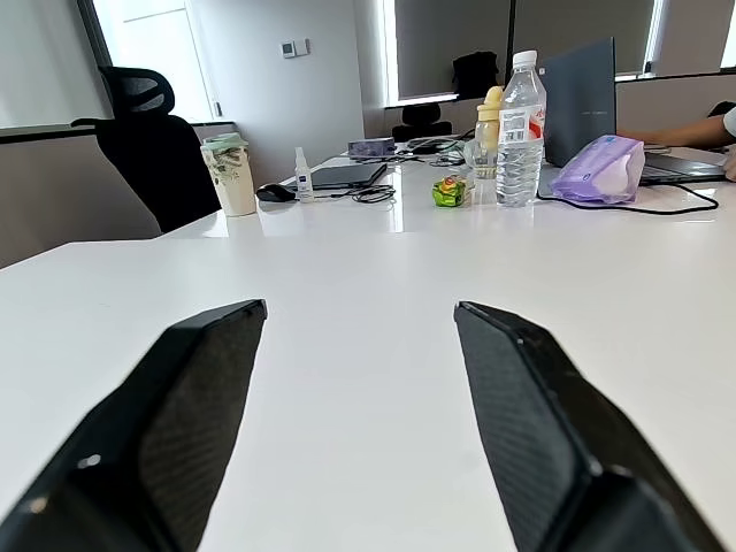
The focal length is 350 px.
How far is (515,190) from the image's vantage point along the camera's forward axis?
0.573 metres

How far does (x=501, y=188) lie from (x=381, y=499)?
54.9cm

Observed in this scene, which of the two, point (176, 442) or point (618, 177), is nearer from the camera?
point (176, 442)

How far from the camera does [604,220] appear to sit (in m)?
0.503

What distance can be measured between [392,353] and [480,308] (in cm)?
19.6

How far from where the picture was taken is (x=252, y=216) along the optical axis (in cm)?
75.6

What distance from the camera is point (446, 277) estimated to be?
391 mm

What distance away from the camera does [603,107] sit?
0.590 m

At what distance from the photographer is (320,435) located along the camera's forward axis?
0.698 ft

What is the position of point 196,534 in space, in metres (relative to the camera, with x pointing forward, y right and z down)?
(0.065, -0.032, 0.044)

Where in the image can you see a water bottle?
(518, 129)

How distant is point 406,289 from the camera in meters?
0.375

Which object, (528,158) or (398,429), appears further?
(528,158)

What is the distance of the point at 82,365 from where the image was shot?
0.311 meters

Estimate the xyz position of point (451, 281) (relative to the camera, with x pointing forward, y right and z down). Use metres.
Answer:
(0.381, 0.088, -0.016)

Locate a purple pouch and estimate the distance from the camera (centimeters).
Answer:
[595, 171], 53.8 centimeters

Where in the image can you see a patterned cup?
[231, 173]

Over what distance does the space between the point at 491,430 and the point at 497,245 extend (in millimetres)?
422

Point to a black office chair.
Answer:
(155, 143)

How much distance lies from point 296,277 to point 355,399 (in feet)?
0.770
